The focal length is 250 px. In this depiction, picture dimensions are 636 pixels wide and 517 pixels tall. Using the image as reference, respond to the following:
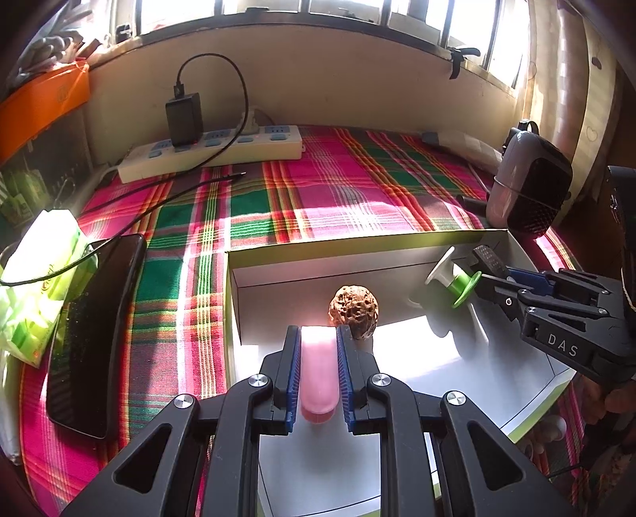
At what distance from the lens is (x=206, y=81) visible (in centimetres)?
27.3

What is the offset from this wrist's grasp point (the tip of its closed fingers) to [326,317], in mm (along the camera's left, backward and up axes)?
(-6, -18, 6)

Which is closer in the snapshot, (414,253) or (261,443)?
(261,443)

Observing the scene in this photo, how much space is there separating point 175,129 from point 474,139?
490 millimetres

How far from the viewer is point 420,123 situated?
1.337 feet

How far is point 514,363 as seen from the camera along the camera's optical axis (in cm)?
13.4

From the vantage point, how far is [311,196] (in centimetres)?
23.0

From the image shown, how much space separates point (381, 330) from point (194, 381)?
116 mm

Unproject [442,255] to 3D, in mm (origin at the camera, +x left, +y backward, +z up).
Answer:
(-102, -181, 12)

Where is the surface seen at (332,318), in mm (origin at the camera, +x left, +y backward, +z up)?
(-8, -132, -26)

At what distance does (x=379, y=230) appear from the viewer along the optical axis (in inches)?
8.26

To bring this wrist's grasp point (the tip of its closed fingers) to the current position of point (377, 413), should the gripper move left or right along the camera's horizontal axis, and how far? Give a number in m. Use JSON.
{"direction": "right", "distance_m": 0.019}

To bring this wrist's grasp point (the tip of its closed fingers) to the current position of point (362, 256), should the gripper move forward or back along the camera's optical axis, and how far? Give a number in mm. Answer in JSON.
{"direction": "forward", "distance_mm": 29}

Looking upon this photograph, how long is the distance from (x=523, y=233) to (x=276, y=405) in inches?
12.72

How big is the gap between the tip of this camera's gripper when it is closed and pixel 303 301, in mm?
29

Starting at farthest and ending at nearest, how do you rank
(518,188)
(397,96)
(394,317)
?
(397,96) → (518,188) → (394,317)

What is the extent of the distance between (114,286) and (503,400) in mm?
290

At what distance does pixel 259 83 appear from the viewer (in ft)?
0.998

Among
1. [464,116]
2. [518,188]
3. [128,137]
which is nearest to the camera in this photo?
[518,188]

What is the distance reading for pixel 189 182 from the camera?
0.240 m

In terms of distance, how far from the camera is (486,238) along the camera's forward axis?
0.593 ft

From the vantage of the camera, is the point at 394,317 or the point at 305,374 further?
the point at 394,317

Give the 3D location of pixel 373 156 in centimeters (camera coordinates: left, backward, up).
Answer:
(-8.1, -32.2, 16.6)

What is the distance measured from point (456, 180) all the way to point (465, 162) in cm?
11.5

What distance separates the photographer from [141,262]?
0.522 feet

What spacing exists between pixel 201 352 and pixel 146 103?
1.343ft

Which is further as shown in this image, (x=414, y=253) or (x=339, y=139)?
(x=339, y=139)
